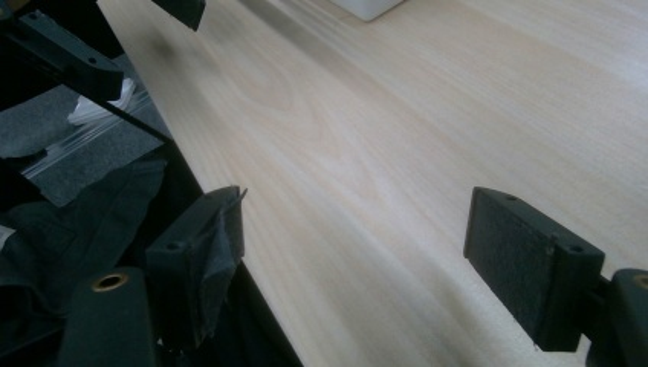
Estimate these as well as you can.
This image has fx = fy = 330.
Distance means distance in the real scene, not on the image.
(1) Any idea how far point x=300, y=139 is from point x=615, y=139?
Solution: About 139 millimeters
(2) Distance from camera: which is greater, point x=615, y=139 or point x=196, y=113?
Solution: Point x=196, y=113
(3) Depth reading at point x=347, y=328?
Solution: About 120 millimeters
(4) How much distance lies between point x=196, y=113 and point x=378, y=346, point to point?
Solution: About 162 millimeters
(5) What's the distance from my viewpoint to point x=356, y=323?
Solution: About 120 millimeters
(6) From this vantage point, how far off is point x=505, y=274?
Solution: About 78 millimeters
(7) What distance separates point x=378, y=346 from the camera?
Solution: About 115 millimeters
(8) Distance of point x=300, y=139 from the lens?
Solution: About 173 millimeters
